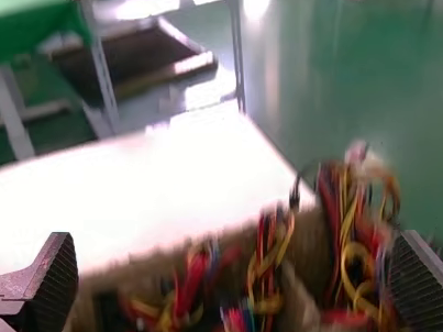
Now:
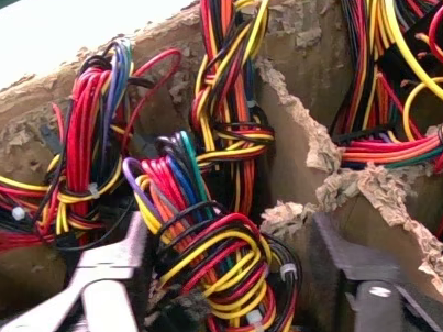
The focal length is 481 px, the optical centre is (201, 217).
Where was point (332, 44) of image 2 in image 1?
[322, 252]
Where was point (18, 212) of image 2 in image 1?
[139, 324]
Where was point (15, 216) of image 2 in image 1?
[138, 326]
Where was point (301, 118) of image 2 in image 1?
[302, 295]
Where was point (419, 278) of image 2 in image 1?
out of view
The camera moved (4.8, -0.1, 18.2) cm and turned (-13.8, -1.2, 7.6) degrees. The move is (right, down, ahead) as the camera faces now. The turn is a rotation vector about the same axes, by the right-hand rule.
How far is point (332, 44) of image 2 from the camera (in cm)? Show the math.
Same point in image 1: (322, 252)
Lens distortion: small
Without the rotation = (322, 252) rotated by (13.8, 1.2, -7.6) degrees = (331, 118)
Disparity in y = 118 - 44 = 74 px
Pixels from centre = 118 - 217 = -99 px
Depth = (focal length * move down - pixels from centre * move ahead) / disparity = (481 * (-0.1) - (-99) * 18.2) / 74 = (-48.1 - (-1801.8)) / 74 = 1753.7 / 74 = 23.7 cm
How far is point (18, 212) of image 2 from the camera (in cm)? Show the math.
Same point in image 1: (139, 324)
Lens distortion: small
Without the rotation = (139, 324) rotated by (13.8, 1.2, -7.6) degrees = (157, 213)
Disparity in x = 157 - 18 = 139 px
Pixels from centre = 157 - 201 = -44 px
Depth = (focal length * move right - pixels from centre * move ahead) / disparity = (481 * 4.8 - (-44) * 18.2) / 139 = (2308.8 - (-800.8)) / 139 = 3109.6 / 139 = 22.4 cm
